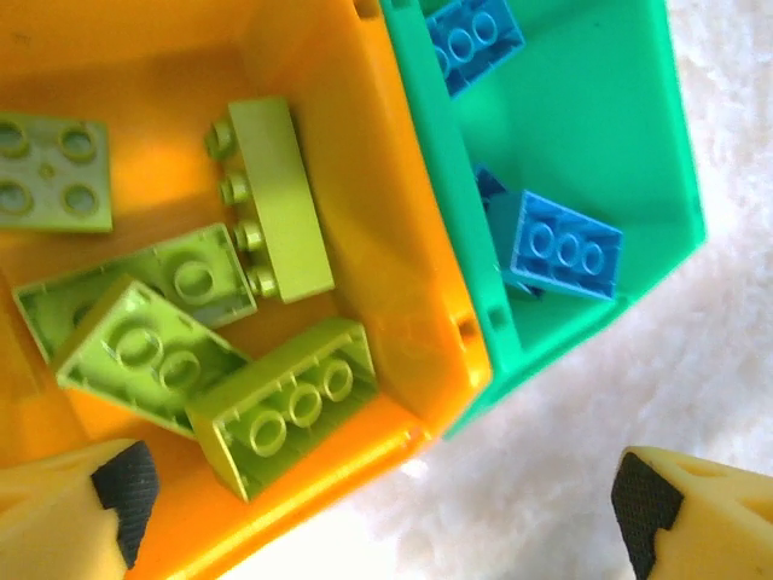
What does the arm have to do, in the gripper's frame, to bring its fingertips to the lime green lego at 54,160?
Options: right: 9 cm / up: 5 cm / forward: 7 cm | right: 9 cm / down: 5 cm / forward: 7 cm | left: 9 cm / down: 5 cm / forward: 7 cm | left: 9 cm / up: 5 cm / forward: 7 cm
left: 9 cm / up: 5 cm / forward: 7 cm
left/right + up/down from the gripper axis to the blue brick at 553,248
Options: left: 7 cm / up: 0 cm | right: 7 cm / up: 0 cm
right: 7 cm / up: 0 cm
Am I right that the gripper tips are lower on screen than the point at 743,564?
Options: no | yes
no
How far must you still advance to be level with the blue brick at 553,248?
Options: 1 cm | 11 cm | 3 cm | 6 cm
11 cm
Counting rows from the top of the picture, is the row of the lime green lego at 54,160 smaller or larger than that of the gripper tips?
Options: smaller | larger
smaller
